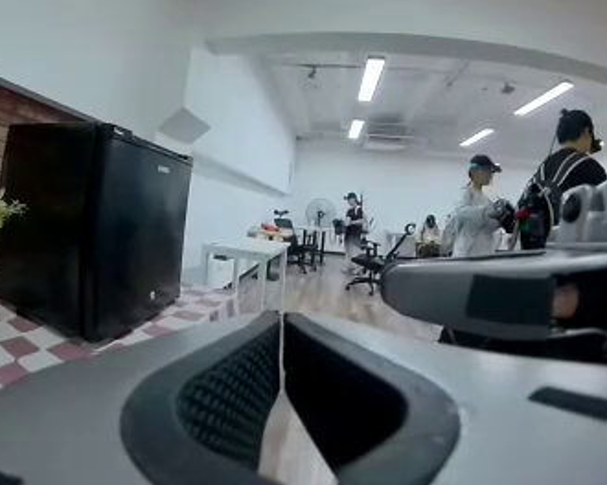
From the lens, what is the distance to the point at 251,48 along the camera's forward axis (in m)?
1.529

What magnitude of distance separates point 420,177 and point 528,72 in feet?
8.969

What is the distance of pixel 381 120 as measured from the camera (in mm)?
4928

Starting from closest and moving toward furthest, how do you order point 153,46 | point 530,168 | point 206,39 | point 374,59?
point 153,46
point 206,39
point 374,59
point 530,168

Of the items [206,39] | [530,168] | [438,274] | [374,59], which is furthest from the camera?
[530,168]

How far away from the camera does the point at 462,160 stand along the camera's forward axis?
5026 millimetres

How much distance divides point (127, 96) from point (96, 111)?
232mm

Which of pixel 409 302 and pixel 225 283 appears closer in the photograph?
pixel 409 302

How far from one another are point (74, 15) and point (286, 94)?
3.762 meters

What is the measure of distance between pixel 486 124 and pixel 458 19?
4029mm

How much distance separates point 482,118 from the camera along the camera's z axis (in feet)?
13.845

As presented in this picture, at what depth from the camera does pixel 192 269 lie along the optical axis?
235.0 cm

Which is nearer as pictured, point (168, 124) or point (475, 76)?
point (168, 124)

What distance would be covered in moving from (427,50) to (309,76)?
7.935ft

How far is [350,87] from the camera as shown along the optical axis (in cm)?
375.0

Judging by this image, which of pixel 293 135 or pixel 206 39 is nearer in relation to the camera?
pixel 206 39

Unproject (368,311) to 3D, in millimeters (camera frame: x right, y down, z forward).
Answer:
(785, 847, 3406)

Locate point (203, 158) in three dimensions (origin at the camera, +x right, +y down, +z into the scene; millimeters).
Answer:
(-850, -688, 2168)

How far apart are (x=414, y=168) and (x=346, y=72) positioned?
101.87 inches

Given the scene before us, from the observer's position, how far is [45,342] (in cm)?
47.7

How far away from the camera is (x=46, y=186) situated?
0.473m

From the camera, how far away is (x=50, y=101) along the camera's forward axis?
0.749 metres

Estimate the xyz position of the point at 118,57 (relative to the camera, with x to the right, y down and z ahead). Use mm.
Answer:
(-923, -876, 993)
